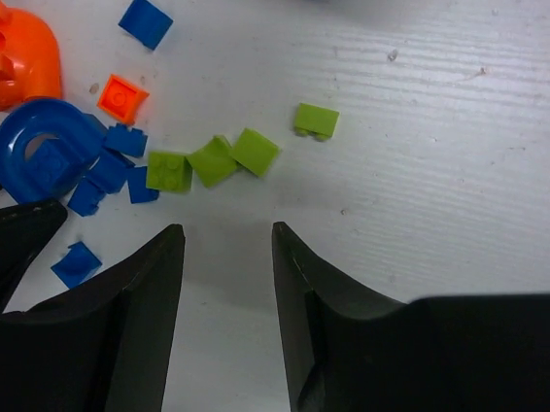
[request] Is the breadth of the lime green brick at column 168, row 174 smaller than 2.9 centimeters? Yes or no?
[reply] Yes
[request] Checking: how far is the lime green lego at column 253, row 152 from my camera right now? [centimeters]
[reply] 14.8 centimeters
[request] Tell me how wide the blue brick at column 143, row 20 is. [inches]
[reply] 0.7 inches
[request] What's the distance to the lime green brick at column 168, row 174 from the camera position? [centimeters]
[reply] 16.2 centimeters
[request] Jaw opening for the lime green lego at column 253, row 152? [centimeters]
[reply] 1.6 centimeters
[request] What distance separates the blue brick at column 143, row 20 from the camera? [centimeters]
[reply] 16.1 centimeters
